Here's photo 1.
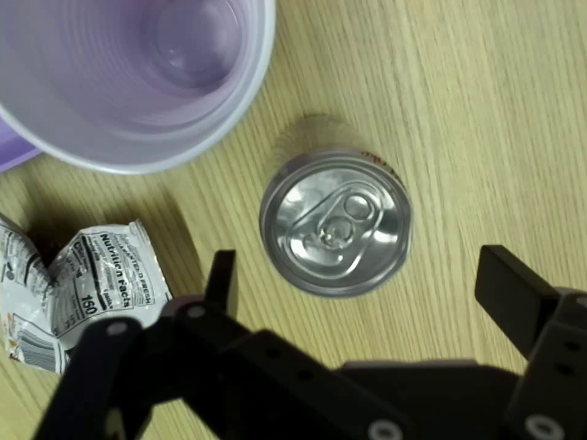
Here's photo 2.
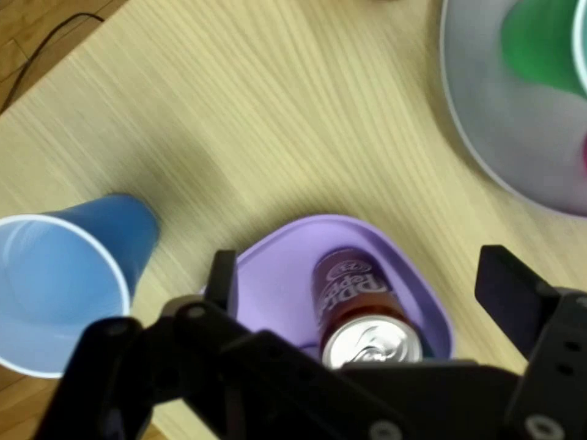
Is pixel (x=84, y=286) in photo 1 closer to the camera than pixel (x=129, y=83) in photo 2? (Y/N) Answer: Y
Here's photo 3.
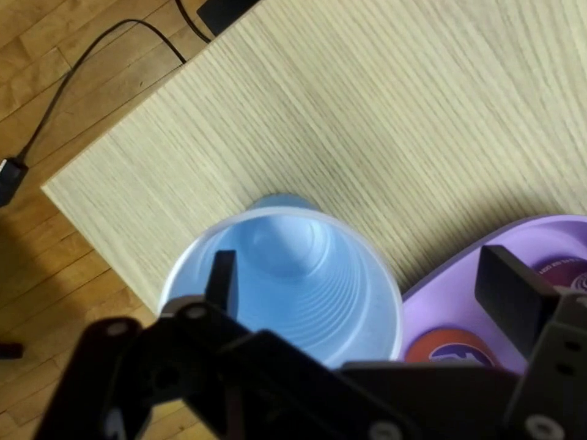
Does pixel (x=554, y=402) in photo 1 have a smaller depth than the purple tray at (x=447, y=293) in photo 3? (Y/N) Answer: Y
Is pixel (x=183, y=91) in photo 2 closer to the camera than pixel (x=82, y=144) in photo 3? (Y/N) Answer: Y
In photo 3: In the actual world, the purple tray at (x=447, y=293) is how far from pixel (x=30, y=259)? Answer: approximately 41.6 inches
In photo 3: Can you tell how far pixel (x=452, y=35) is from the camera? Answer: approximately 10.0 inches
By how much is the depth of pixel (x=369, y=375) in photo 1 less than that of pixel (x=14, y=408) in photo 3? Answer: 42.2 inches
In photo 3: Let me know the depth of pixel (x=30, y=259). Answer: approximately 41.4 inches
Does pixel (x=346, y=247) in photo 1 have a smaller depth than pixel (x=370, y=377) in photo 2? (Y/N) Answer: N
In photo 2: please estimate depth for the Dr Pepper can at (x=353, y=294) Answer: approximately 10.5 inches
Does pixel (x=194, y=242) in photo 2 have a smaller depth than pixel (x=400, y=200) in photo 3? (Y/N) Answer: N
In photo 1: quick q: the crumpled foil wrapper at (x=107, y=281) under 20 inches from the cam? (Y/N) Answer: Y
